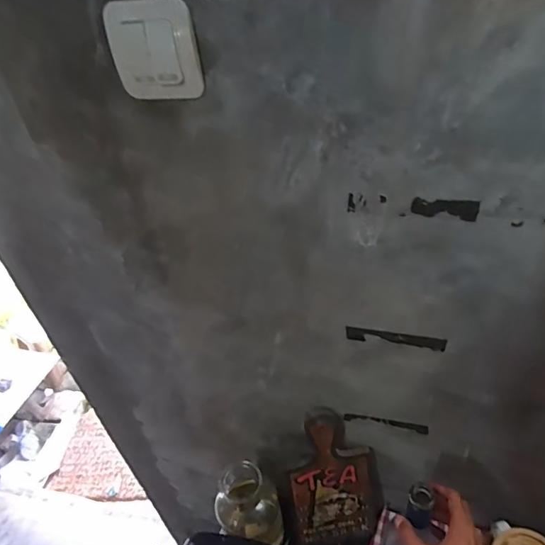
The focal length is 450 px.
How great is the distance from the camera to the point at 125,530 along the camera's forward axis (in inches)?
61.90

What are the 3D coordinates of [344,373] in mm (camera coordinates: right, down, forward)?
(99, 140, 613)

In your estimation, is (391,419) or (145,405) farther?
(145,405)

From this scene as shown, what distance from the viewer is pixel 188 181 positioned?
495 millimetres

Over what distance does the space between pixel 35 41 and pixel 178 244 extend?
0.245 metres

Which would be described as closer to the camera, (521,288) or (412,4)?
(412,4)

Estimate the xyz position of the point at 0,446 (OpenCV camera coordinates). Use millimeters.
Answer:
(-1412, 908, 2342)

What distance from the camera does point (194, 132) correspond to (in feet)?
1.506

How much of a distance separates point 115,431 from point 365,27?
0.879 m

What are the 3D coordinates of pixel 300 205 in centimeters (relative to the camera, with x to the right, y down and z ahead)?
(2.9, -6.9, 47.2)

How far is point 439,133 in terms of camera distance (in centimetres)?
38.9

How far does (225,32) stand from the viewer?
1.284 ft

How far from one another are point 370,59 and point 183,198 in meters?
0.243

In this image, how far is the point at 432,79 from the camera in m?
0.366

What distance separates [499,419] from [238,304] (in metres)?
0.381

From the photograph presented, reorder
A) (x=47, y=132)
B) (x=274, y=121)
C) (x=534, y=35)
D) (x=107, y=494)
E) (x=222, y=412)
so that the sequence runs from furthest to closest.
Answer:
(x=107, y=494) → (x=222, y=412) → (x=47, y=132) → (x=274, y=121) → (x=534, y=35)

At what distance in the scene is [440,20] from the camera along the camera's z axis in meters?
0.340

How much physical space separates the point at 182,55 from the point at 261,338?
0.358 metres

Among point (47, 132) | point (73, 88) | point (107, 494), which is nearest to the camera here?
point (73, 88)

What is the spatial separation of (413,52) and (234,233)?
10.32 inches

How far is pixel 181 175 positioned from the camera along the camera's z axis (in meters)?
0.490

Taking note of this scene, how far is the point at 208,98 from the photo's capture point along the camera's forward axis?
1.410 feet

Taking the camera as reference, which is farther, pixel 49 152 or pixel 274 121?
pixel 49 152
